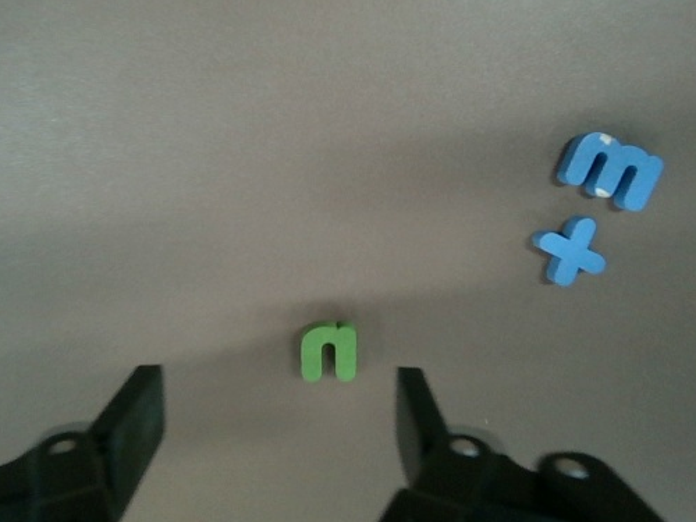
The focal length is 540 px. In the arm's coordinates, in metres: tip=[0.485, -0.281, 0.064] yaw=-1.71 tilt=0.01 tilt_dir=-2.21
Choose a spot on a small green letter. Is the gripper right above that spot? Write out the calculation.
Small green letter: pixel (340, 334)
Where the gripper would land: (286, 333)
Error right in the image ≈ 0.023 m
Error up in the image ≈ 0.001 m
Image right, in the arm's axes = (cos(yaw), sin(yaw)) = (cos(-1.71), sin(-1.71)) = (-0.139, -0.990)
Image up, in the arm's axes = (-sin(yaw), cos(yaw)) = (0.990, -0.139)
Move = error right × image right + error up × image up = 0.023 × (-0.139, -0.990) + 0.001 × (0.990, -0.139) = (-0.002, -0.023) m
Goal = tip + move = (0.485, -0.281) + (-0.002, -0.023) = (0.483, -0.304) m
Length of the move = √((-0.002)² + (-0.023)²) = 0.023 m
Lined up (within 0.02 m)? 0.023 ≥ 0.02, so no
